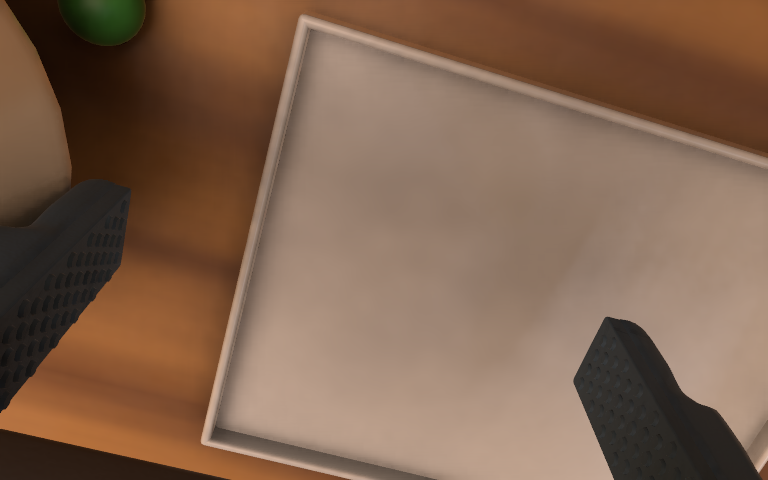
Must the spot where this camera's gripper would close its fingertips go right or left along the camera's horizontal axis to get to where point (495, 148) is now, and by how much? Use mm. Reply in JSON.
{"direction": "right", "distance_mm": 34}

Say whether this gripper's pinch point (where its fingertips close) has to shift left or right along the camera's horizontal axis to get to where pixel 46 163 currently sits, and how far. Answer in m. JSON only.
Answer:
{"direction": "left", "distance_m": 0.061}

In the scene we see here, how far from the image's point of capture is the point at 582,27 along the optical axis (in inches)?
6.69

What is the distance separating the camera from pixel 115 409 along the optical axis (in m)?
0.222

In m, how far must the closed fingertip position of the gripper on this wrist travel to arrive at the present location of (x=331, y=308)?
0.051

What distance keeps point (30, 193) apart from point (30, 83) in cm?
2.0

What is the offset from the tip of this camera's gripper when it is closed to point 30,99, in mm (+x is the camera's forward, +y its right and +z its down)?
(-31, -61, -38)

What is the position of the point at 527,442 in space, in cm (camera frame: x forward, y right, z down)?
(22.1, 4.8, 6.8)

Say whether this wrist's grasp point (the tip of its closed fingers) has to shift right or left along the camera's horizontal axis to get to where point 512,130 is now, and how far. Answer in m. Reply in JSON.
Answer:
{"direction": "right", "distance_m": 0.039}

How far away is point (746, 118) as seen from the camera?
0.179 metres

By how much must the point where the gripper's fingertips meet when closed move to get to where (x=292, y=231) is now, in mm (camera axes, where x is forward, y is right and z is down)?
(38, -23, -14)

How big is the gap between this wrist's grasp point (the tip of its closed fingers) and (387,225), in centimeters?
4.0

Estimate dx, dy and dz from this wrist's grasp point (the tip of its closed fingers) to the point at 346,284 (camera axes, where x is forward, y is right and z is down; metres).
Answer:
(0.045, -0.007, 0.002)

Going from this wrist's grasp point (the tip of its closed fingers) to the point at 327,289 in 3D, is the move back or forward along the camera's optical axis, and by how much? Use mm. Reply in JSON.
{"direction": "forward", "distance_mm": 45}

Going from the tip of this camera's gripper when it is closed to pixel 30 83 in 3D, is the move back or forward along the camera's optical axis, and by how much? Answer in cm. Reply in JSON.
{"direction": "back", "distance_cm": 3.1}

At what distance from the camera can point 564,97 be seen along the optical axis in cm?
16.7

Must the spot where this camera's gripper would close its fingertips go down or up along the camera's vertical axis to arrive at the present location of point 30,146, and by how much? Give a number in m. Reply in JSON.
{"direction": "up", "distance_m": 0.029}

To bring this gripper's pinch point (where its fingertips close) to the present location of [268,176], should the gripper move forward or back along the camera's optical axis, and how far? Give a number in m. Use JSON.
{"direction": "forward", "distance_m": 0.024}
